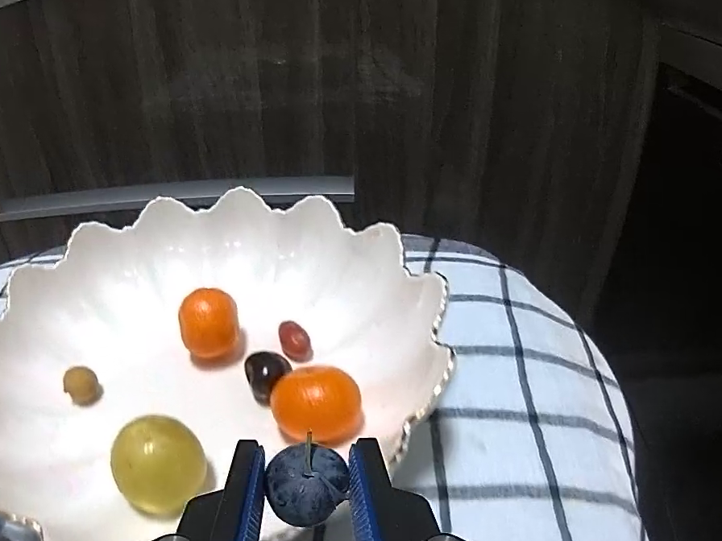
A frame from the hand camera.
### Work out how far the blueberry @ (x=305, y=494) is from the camera's viewpoint. A rough figure will do.
roughly 4 in

### For a 2 in opening, is the blueberry @ (x=305, y=494) narrow enough? Return a boolean.
true

